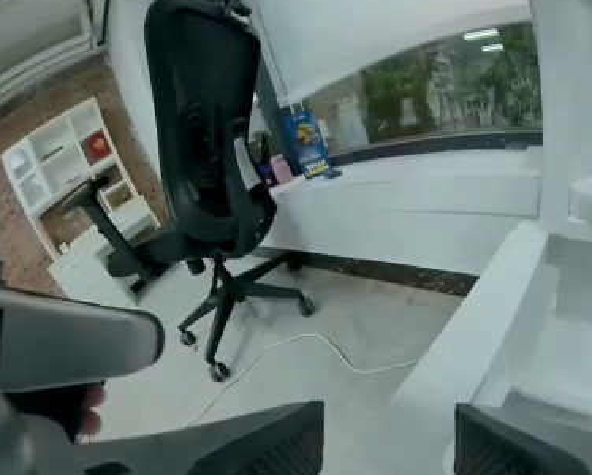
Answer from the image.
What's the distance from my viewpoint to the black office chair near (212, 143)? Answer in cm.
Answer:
about 73.5 centimetres
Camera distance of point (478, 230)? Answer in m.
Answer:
about 0.473 metres
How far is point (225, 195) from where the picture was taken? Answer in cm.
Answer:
about 77.7 centimetres
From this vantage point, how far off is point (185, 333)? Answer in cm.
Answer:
about 112.3 centimetres
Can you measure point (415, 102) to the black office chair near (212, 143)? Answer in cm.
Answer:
about 71.6 centimetres
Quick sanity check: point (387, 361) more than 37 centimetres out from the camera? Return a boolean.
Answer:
true
